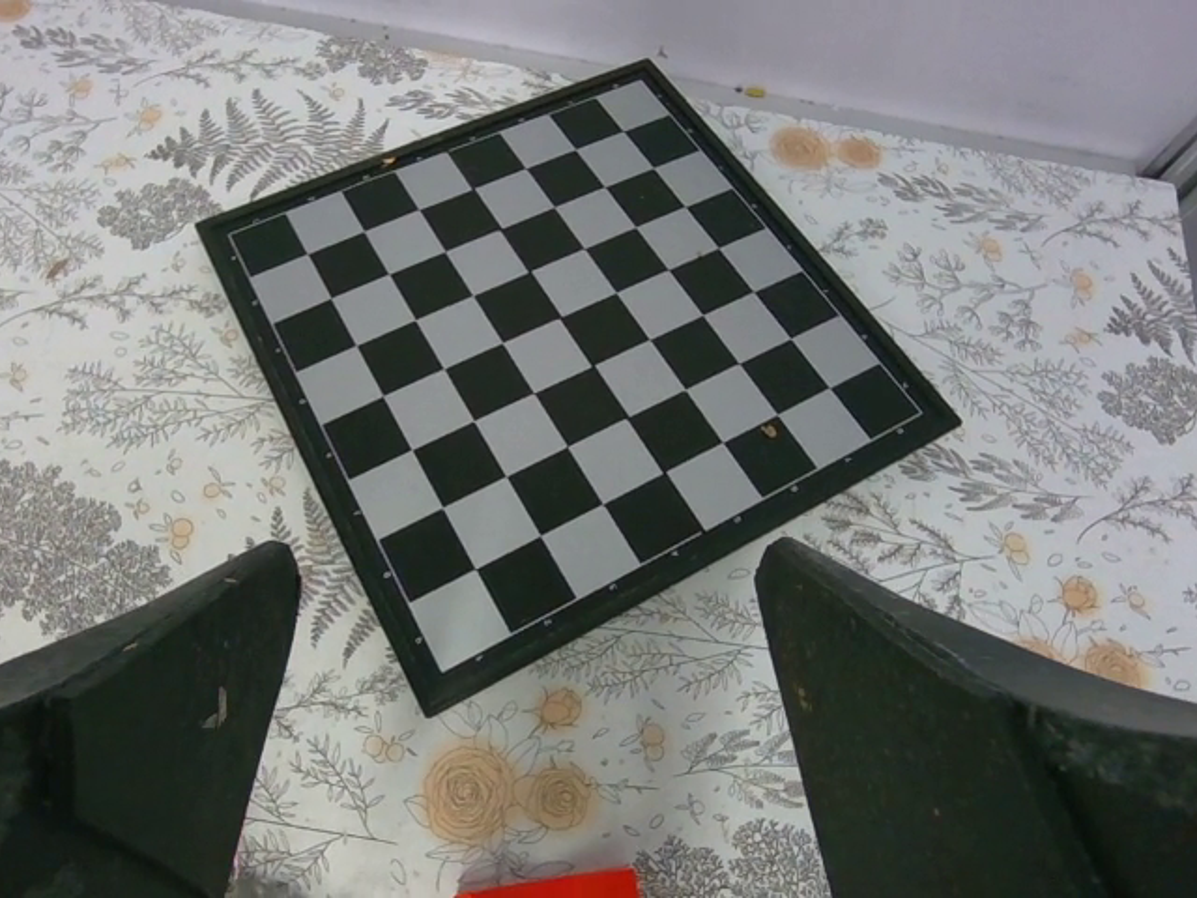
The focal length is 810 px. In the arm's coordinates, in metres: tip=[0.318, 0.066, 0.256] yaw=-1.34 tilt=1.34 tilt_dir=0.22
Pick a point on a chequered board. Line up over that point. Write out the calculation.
Chequered board: at (580, 382)
Where the gripper would land: (520, 741)
Error right in the image ≈ 0.031 m
Error up in the image ≈ 0.181 m
Image right, in the arm's axes = (cos(yaw), sin(yaw)) = (cos(-1.34), sin(-1.34)) = (0.229, -0.973)
Image up, in the arm's axes = (-sin(yaw), cos(yaw)) = (0.973, 0.229)
Move = error right × image right + error up × image up = 0.031 × (0.229, -0.973) + 0.181 × (0.973, 0.229) = (0.183, 0.011) m
Goal = tip + move = (0.318, 0.066) + (0.183, 0.011) = (0.501, 0.077) m
Length of the move = √(0.183² + 0.011²) = 0.183 m
Lined up already (within 0.02 m)? 0.183 ≥ 0.02, so no
